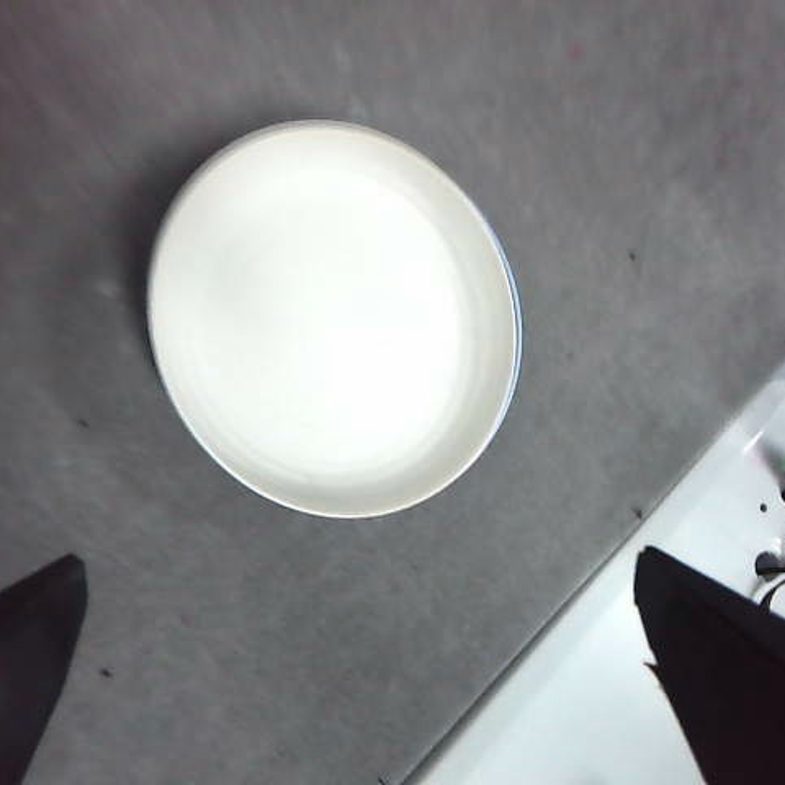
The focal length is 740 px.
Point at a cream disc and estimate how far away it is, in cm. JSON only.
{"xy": [334, 316], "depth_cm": 40.5}
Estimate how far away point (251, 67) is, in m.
0.412
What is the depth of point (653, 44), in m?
0.498
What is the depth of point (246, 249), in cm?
38.7
